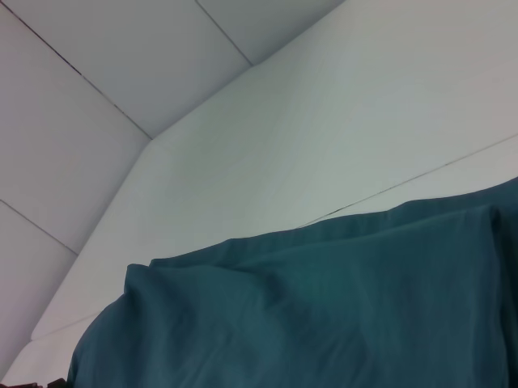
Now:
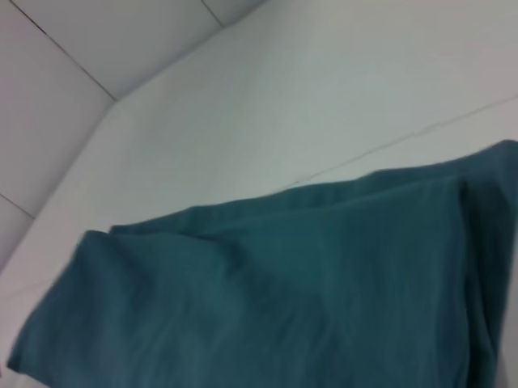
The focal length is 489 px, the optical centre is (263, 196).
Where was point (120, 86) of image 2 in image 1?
[155, 124]
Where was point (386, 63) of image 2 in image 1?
[413, 95]
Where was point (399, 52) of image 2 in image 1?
[425, 85]
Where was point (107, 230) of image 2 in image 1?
[148, 264]
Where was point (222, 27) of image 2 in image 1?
[251, 65]
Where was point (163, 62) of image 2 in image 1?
[195, 100]
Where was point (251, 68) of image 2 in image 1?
[280, 103]
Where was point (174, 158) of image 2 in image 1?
[209, 192]
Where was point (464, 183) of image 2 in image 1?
[496, 211]
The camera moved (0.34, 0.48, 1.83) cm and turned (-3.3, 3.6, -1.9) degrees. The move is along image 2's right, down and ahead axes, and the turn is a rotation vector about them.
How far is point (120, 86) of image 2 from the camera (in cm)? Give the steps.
Match in image 1: (155, 124)
Lens distortion: small
With the camera's turn undone = (155, 124) rotated by (3.3, -3.6, 1.9) degrees = (124, 89)
Shift in x = 124 − 120 = 4 px, too small to triangulate
Depth by eye ≈ 121.0 cm
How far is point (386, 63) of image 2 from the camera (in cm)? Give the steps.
Match in image 1: (413, 95)
Lens distortion: small
With the camera's turn undone = (413, 95) rotated by (3.3, -3.6, 1.9) degrees = (385, 72)
Shift in y = 72 − 63 = 9 px, too small to triangulate
Depth by eye ≈ 51.3 cm
